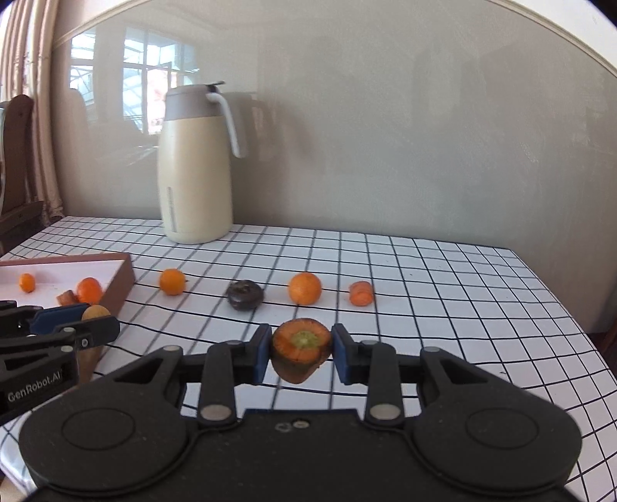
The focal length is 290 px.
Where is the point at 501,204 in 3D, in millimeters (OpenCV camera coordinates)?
(422, -124, 499)

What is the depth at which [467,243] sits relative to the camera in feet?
1.726

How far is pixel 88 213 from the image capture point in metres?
0.648

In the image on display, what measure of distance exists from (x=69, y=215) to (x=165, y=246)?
52.0 cm

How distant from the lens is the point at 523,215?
49.8cm

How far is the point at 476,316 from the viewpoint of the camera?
0.323 meters

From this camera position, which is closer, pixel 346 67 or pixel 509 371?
pixel 509 371

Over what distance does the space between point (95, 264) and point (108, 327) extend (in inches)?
10.17

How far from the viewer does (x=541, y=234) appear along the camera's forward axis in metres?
0.506

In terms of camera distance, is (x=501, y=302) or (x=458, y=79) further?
(x=458, y=79)

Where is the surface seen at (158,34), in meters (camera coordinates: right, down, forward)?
(-0.320, -0.503, 0.422)

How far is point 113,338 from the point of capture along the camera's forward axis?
15.9cm

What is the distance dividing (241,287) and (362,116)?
378 mm

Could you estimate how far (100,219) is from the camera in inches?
23.19

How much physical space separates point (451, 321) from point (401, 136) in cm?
34.8

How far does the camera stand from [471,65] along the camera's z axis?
1.265 feet

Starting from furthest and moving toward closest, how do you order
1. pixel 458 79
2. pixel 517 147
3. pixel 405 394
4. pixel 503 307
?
pixel 517 147 → pixel 458 79 → pixel 503 307 → pixel 405 394

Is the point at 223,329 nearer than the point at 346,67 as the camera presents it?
Yes

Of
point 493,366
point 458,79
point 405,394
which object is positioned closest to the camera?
point 405,394

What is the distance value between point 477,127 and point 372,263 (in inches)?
13.83

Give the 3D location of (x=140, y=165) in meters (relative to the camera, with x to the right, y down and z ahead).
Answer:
(-0.381, -0.229, 0.571)

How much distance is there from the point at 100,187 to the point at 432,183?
79.8 centimetres

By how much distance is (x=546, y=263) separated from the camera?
1.750 feet
